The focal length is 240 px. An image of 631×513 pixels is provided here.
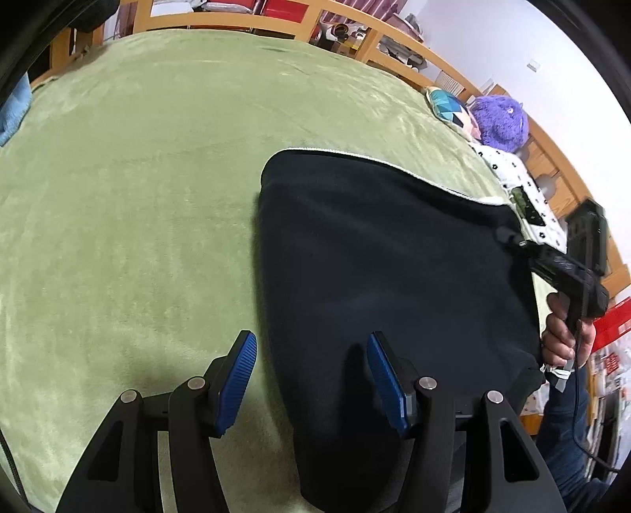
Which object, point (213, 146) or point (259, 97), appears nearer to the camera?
point (213, 146)

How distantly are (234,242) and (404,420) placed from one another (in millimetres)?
178

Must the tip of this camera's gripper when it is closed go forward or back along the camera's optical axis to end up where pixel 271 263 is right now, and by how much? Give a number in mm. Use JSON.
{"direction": "forward", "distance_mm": 34}

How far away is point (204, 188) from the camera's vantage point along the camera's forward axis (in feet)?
0.682

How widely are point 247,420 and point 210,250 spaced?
0.431 ft

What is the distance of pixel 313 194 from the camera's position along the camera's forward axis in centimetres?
18.7

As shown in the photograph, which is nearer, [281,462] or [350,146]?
[281,462]

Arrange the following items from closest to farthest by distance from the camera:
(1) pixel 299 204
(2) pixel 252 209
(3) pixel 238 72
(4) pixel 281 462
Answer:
(4) pixel 281 462
(1) pixel 299 204
(2) pixel 252 209
(3) pixel 238 72

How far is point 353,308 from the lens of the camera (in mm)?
150

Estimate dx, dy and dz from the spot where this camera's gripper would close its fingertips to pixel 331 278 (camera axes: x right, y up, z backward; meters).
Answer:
(0.012, 0.032, -0.027)

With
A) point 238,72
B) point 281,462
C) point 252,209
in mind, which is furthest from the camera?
point 238,72

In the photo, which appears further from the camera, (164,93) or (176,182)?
(164,93)

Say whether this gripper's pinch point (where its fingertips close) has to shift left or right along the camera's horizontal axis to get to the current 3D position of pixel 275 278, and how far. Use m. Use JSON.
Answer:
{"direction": "left", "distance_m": 0.024}

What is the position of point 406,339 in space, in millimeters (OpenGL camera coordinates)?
(62, -44, -149)

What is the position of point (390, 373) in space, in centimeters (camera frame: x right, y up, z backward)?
(3.0, -3.9, -8.5)

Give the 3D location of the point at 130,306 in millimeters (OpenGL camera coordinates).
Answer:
(-132, -24, -139)

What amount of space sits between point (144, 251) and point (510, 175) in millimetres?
1200

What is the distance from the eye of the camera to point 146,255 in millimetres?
160

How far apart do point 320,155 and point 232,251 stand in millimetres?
117

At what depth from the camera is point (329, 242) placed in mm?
171

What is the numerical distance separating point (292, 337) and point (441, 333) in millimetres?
110

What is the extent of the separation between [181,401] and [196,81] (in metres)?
0.490

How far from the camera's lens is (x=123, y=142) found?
0.194 metres

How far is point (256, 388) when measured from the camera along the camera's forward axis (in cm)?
15.1

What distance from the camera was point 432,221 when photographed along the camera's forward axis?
0.679 feet

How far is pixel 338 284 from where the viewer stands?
6.17 inches

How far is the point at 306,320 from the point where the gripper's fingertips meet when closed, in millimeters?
13
